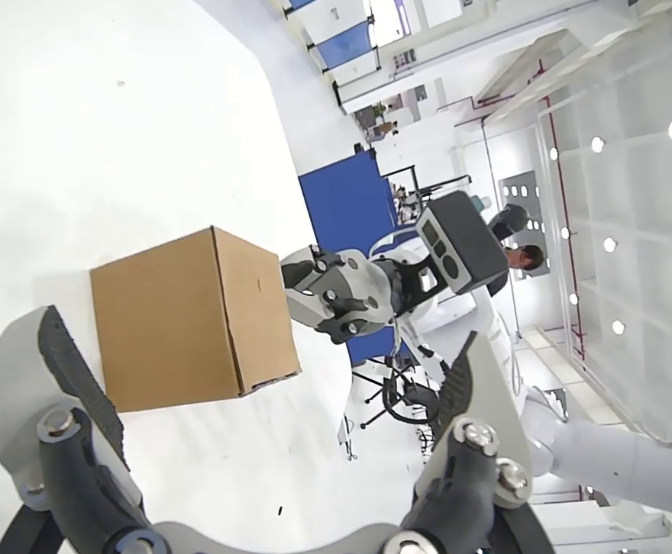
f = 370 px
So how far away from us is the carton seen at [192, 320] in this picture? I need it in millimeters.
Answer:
166 mm.
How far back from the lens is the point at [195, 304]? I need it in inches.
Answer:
6.6 in.
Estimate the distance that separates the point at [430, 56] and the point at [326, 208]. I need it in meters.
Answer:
6.083 m.
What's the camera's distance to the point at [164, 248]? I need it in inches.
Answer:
6.9 in.
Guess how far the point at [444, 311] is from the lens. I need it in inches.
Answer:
14.8 in.
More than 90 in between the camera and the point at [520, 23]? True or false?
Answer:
True.
